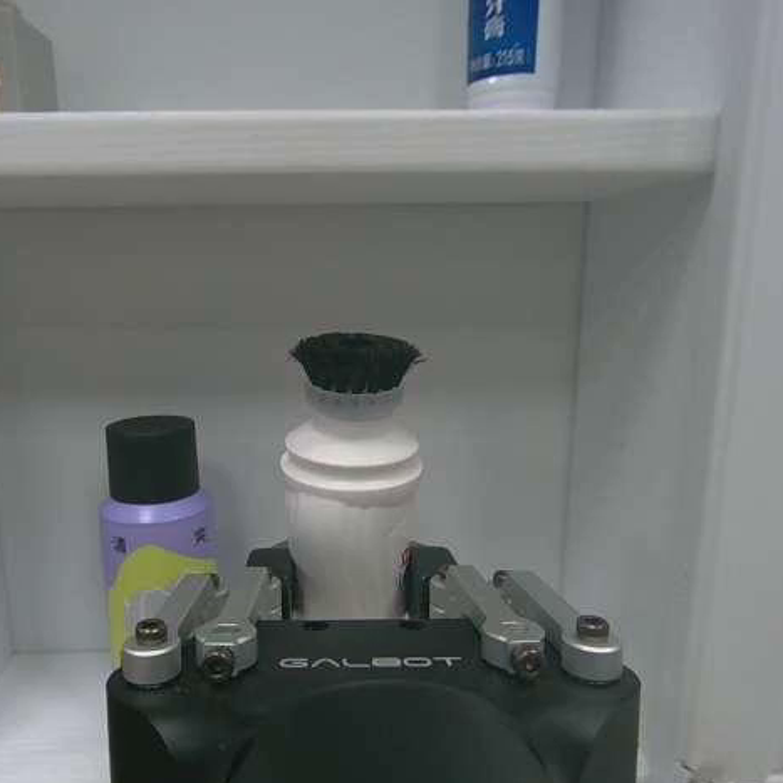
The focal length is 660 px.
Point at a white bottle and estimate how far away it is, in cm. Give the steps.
Position in the image: (515, 34)
Endpoints: (468, 54), (560, 54)
Size in pixels = 560 − 468 = 92 px
Real size ≈ 3.3 cm
Depth = focal length × real size ÷ size in pixels = 660 × 3.3 ÷ 92 = 23.7 cm
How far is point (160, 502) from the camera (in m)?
0.248
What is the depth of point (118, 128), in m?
0.189
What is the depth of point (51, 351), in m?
0.290
